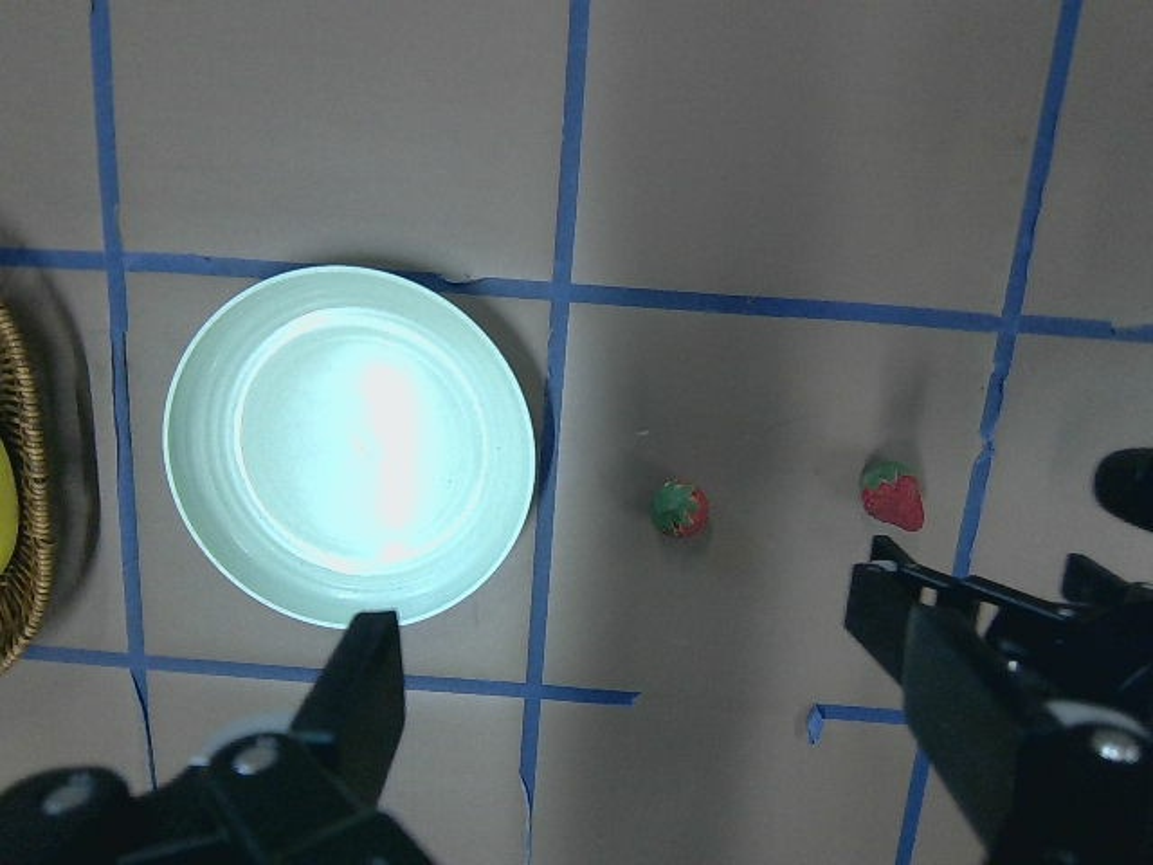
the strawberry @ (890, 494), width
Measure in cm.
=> roughly 2.9cm
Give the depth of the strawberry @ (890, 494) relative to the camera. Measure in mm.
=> It's roughly 438mm from the lens.
